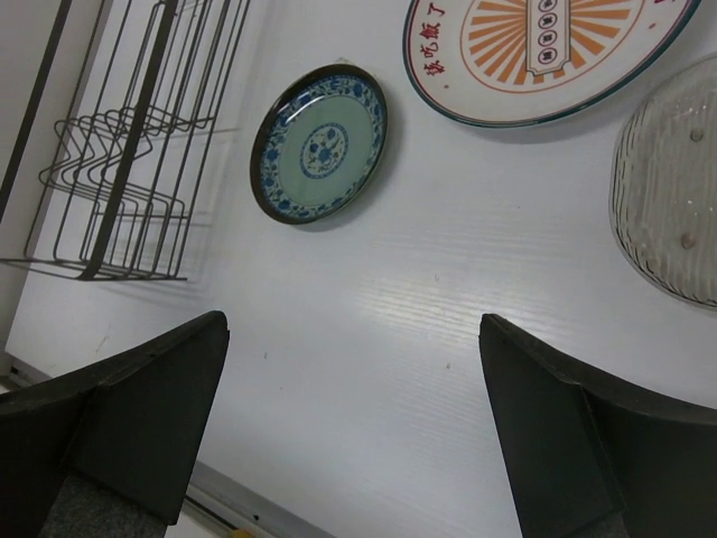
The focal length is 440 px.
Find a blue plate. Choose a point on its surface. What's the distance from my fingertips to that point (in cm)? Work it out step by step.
Where the fingertips would meet: at (350, 322), depth ≈ 14.9 cm
Blue plate: at (319, 140), depth ≈ 40.1 cm
Ahead = object depth - fingertip depth = 40.1 - 14.9 = 25.2 cm
Right of the fingertips ≈ -3.8 cm
Down from the fingertips ≈ -13.3 cm
Total distance = √(ahead² + right² + down²) = √(25.2² + (-3.8)² + (-13.3)²) = 28.7 cm
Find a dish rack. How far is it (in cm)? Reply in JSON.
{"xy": [120, 182], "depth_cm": 36.2}
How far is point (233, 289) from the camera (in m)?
0.42
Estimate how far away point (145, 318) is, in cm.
48.8
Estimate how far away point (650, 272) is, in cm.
23.5
